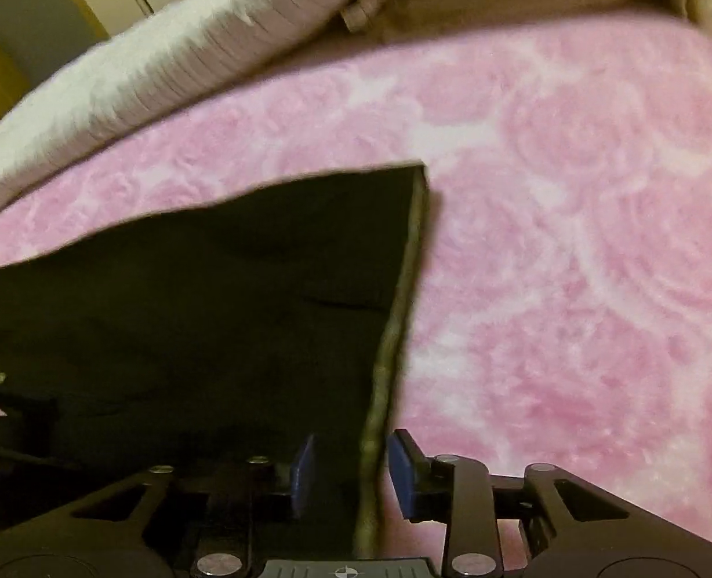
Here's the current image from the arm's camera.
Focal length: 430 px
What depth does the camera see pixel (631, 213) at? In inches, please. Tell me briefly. Seen from the camera, pixel (631, 213) lies at a depth of 8.2 inches.
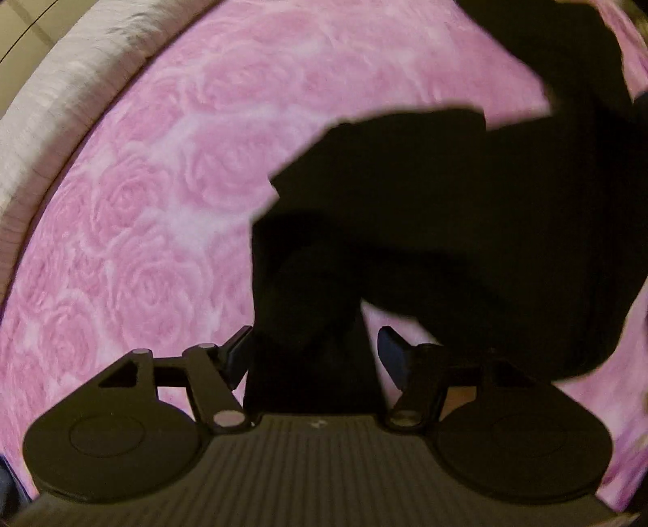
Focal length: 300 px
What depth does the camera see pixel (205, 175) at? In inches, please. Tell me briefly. Seen from the camera, pixel (205, 175) lies at a depth of 9.7 inches.
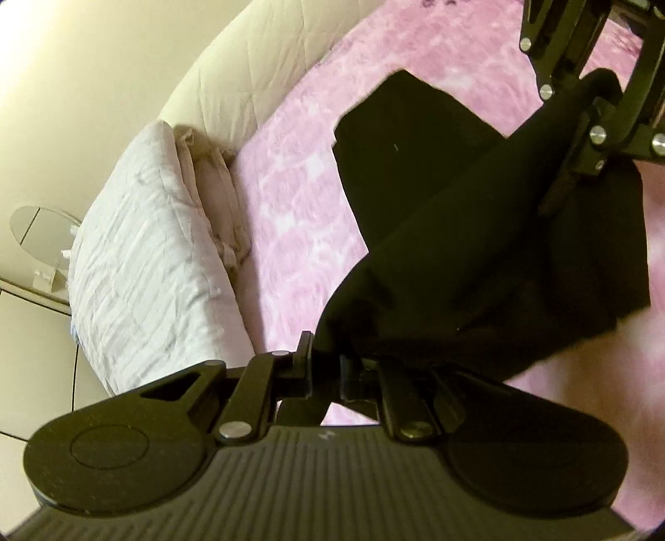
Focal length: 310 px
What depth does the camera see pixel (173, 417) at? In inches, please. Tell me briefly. Seen from the camera, pixel (173, 417) lies at a depth of 2.5 inches.
